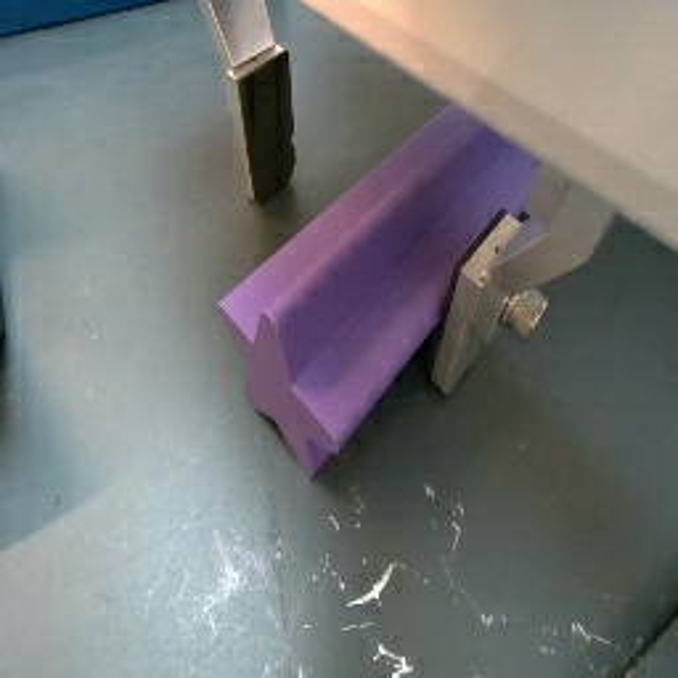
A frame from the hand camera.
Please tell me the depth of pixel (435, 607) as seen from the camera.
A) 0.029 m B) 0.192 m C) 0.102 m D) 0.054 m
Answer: C
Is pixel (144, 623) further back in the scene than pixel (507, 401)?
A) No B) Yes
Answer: A
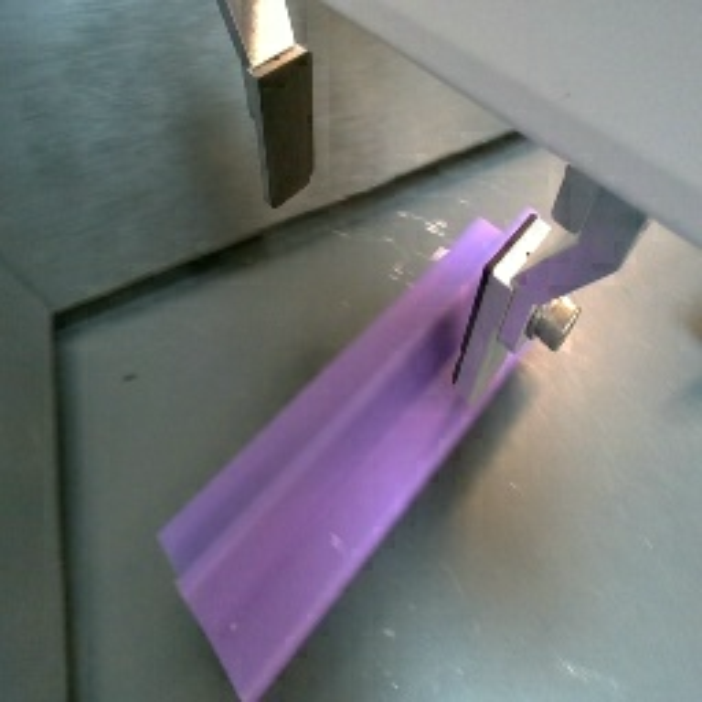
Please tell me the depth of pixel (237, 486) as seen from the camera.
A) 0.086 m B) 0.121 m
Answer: B
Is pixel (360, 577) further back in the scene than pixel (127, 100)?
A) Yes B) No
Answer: B
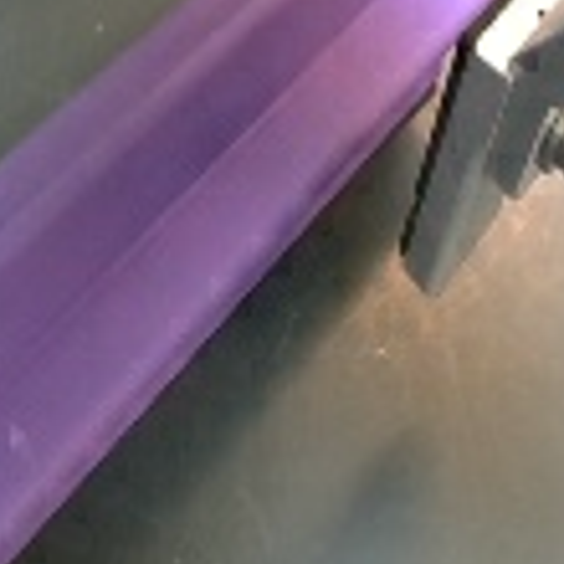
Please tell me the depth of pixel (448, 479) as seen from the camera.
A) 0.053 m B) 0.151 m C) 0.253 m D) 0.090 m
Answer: B
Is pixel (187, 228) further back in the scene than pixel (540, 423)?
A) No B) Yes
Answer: A
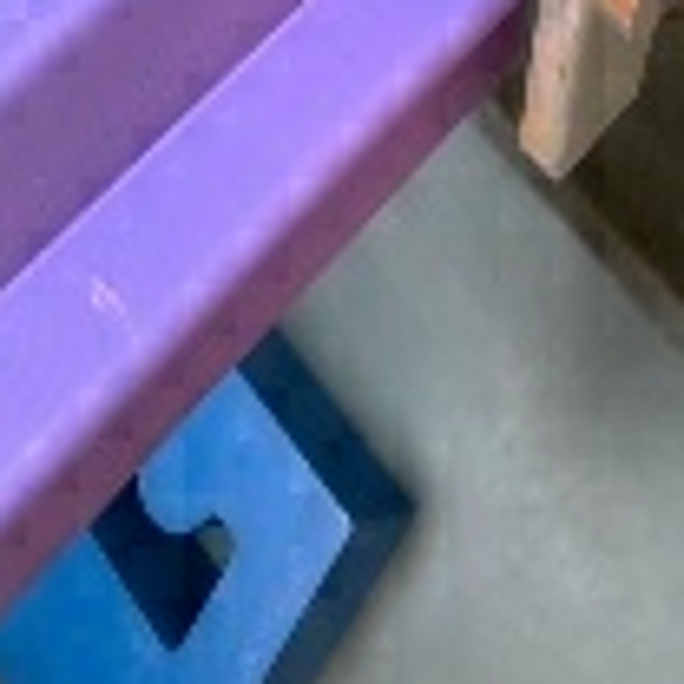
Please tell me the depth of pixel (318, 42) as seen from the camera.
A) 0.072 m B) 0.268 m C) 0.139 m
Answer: C
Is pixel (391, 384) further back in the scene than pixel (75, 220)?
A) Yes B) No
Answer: A
